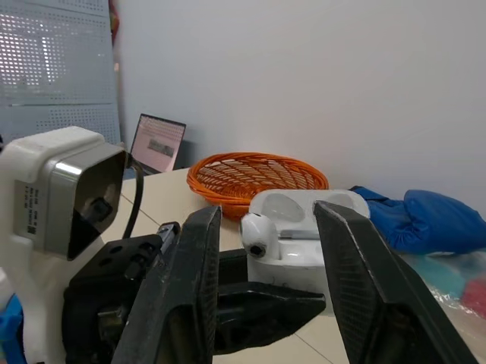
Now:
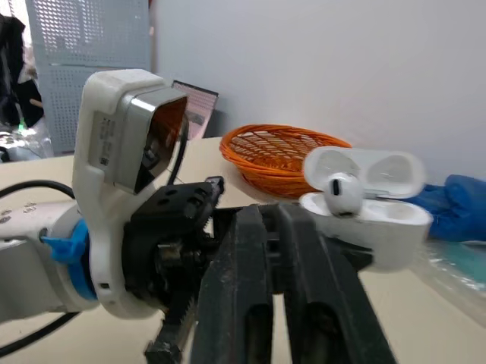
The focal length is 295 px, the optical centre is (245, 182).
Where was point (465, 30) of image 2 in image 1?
[404, 57]
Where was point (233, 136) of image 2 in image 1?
[200, 167]
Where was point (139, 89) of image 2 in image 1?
[65, 152]
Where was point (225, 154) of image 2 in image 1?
[193, 186]
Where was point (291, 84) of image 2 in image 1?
[254, 112]
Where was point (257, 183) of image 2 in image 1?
[227, 213]
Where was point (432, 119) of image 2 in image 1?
[387, 137]
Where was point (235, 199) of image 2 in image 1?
hidden
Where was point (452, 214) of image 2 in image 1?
[413, 229]
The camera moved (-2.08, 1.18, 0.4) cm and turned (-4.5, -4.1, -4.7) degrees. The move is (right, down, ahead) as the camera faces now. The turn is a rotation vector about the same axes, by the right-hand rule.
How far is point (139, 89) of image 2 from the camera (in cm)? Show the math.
Same point in image 1: (65, 152)
Lens distortion: small
Corrected for the turn = (65, 152) rotated by (4.5, 4.1, 4.7) degrees = (95, 117)
Shift in x = 95 − 139 = -44 px
Pixels from centre = 95 − 245 = -150 px
Depth = (focal length × move right − pixels from centre × move ahead) ÷ shift = (295 × (-2.08) − (-150) × 0.4) ÷ (-44) = (-613.6 − (-60)) ÷ (-44) = -553.6 ÷ (-44) = 12.6 cm
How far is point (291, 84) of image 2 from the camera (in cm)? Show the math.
Same point in image 1: (254, 112)
Lens distortion: small
Corrected for the turn = (254, 112) rotated by (4.5, 4.1, 4.7) degrees = (282, 88)
Shift in x = 282 − 291 = -9 px, too small to triangulate
Estimated depth ≈ 80.8 cm
